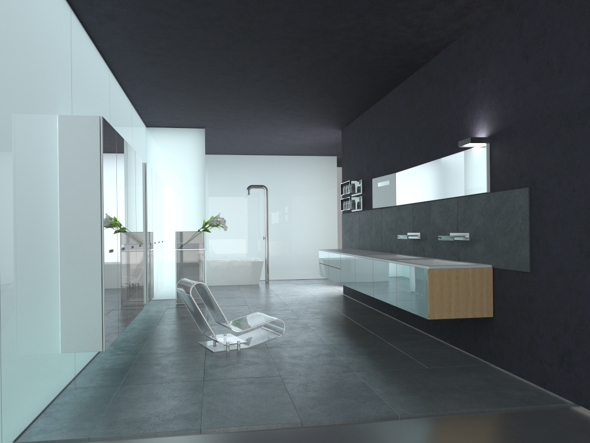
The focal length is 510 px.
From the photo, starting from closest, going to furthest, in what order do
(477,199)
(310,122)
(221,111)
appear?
(477,199) < (221,111) < (310,122)

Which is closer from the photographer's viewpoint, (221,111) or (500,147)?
(500,147)

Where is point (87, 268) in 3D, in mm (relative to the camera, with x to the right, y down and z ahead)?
(-1947, 336, 4788)

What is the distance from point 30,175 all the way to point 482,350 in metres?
4.85

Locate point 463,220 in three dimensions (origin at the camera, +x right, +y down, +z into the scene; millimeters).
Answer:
(2008, -150, 6086)

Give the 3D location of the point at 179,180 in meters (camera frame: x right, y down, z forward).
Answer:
(-2.54, -1.15, 11.25)

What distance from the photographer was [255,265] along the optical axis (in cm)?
1417

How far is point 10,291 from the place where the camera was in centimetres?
359

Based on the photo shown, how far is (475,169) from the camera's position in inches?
227

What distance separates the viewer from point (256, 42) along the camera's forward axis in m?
6.26

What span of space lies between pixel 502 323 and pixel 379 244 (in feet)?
13.0

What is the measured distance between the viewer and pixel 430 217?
7.02m

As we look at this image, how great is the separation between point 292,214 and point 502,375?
10.8m

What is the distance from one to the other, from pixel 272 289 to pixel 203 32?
807 centimetres

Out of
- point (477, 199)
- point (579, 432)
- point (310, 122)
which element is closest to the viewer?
point (579, 432)

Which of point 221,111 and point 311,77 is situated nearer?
point 311,77

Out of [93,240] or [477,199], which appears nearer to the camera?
[93,240]

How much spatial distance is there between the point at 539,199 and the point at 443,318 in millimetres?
1541

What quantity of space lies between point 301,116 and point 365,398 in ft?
22.9

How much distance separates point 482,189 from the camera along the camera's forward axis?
561cm

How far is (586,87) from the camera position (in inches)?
161

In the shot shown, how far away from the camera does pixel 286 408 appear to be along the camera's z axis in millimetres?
4233

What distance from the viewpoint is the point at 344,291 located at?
38.4 ft
